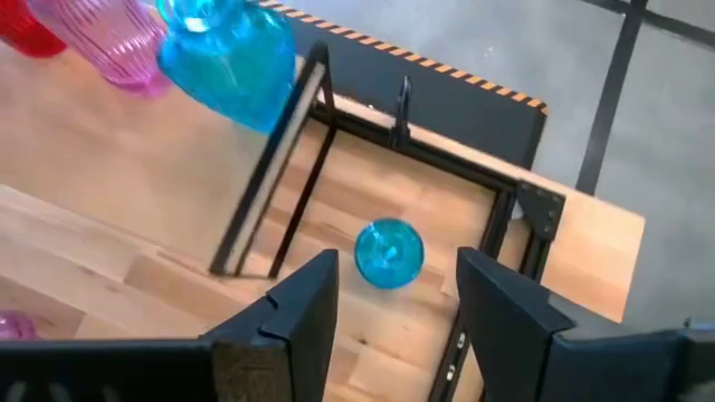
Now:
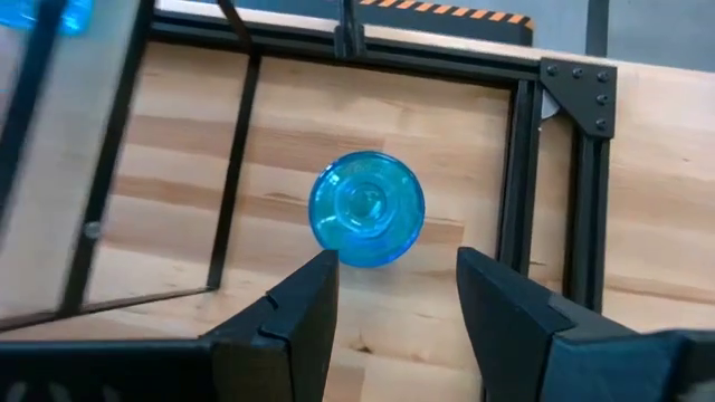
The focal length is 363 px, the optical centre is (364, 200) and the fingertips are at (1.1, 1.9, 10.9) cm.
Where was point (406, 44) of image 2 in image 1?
[435, 148]
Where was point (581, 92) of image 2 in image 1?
[540, 207]
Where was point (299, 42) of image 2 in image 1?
[366, 129]
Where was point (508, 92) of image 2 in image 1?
[495, 193]
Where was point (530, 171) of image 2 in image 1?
[495, 250]
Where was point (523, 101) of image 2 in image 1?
[502, 203]
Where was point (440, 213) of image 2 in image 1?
[432, 264]
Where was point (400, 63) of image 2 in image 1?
[429, 159]
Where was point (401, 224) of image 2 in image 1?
[408, 267]
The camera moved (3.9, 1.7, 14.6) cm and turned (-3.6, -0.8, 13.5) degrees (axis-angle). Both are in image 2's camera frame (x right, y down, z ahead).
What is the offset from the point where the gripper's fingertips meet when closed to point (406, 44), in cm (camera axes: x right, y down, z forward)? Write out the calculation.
In image 1: (435, 148)
Lens distortion: small
Without the rotation = (435, 148) rotated by (3.6, 0.8, -13.5) degrees = (424, 108)
Disparity in y = 108 - 44 = 64 px
Pixels from centre = 108 - 200 = -92 px
Depth = (focal length * move down - pixels from centre * move ahead) / disparity = (363 * 1.7 - (-92) * 14.6) / 64 = (617.1 - (-1343.2)) / 64 = 1960.3 / 64 = 30.6 cm
Right of the camera: about 3.5 cm
Down from the camera: about -13.3 cm
From the fingertips = (right, down, depth) - fingertips = (3.5, -13.3, 30.6) - (1.1, 1.9, 10.9) = (2.4, -15.2, 19.7) cm
If I closed now, would that point be between the fingertips? no
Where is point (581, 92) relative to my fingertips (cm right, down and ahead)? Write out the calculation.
In image 1: (540, 207)
Lens distortion: small
Without the rotation = (540, 207) rotated by (3.6, 0.8, -13.5) degrees = (541, 142)
Disparity in y = 142 - 92 = 50 px
Pixels from centre = 142 - 200 = -58 px
Depth = (focal length * move down - pixels from centre * move ahead) / disparity = (363 * 1.7 - (-58) * 14.6) / 50 = (617.1 - (-846.8)) / 50 = 1463.9 / 50 = 29.3 cm
Right of the camera: about 17.7 cm
Down from the camera: about -8.8 cm
From the fingertips = (right, down, depth) - fingertips = (17.7, -8.8, 29.3) - (1.1, 1.9, 10.9) = (16.6, -10.7, 18.4) cm
If I closed now, would that point be between the fingertips? no
